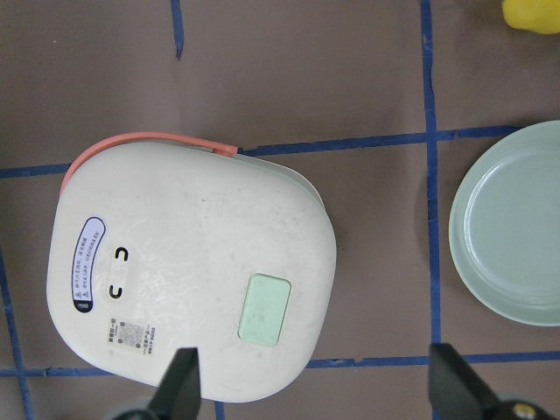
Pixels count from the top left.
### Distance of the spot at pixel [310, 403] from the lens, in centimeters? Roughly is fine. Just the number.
46

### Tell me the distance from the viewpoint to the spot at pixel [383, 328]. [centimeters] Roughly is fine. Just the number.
44

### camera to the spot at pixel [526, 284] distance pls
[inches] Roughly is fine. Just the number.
16

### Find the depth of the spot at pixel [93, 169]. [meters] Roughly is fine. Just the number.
0.25

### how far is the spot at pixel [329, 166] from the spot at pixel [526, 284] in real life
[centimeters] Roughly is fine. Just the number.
23

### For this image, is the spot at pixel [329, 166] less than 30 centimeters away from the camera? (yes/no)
no

